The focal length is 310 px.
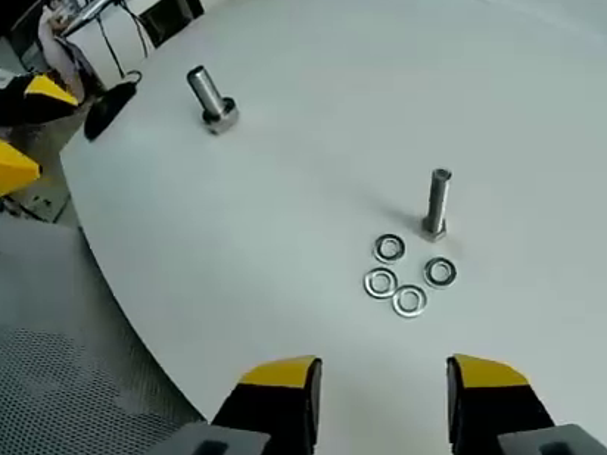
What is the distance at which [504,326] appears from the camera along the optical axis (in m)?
0.143

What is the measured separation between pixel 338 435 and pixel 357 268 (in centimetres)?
10.1

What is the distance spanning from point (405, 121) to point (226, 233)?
0.165 m

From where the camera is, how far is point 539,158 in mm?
180

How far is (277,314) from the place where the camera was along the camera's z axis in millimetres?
189

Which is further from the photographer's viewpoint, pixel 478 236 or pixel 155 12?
pixel 155 12

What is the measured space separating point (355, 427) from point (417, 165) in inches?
6.96

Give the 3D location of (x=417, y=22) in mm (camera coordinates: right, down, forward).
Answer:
(125, -252, 301)

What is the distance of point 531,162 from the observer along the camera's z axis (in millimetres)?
181

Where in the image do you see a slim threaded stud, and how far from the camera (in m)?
(438, 200), 0.146 m

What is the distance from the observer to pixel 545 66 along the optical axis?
0.721 ft

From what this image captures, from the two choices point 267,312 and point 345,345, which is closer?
point 345,345

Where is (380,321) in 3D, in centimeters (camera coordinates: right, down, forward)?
(4.3, 5.4, 16.8)

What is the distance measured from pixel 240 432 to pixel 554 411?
168 millimetres

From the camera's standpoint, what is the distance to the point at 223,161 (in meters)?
0.266

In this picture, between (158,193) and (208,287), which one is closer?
(208,287)

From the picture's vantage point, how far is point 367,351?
0.163 m

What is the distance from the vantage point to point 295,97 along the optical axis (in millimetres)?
279
